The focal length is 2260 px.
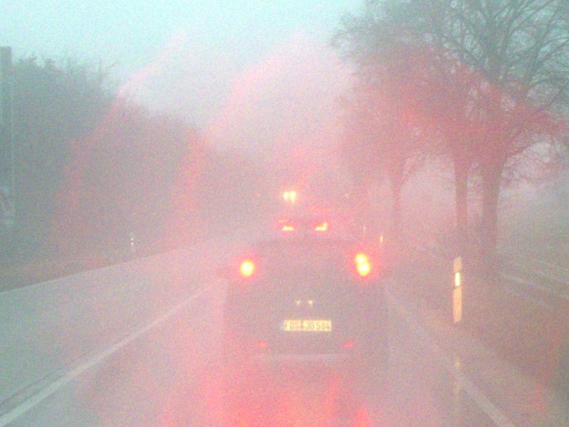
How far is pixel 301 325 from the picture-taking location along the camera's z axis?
2135cm

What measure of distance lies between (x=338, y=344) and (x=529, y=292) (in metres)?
12.9

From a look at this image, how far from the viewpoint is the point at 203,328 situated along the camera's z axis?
21398mm

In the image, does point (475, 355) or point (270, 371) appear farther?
point (475, 355)

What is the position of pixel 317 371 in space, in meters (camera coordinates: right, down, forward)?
(0.31, 1.48, 21.29)

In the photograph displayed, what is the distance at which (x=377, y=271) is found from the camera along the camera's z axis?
2151 cm

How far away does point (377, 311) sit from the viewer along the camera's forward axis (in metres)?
21.3

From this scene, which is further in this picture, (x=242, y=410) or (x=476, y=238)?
(x=476, y=238)

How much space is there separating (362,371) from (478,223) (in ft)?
41.7

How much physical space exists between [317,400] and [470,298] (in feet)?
41.9

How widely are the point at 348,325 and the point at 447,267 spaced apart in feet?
42.0

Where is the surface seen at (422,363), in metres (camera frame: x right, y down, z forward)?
(1.31, 1.41, 21.40)

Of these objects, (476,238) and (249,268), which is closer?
(249,268)

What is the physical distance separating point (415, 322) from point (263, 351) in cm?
147

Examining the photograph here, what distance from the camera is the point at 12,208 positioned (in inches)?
2340

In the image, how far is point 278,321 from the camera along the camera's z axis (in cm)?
2140

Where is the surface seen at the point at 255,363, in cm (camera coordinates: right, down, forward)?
(-28, 141, 2131)

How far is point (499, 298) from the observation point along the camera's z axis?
111ft

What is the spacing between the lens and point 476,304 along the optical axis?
33836mm

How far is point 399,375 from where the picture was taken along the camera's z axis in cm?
2129

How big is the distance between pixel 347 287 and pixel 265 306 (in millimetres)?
798
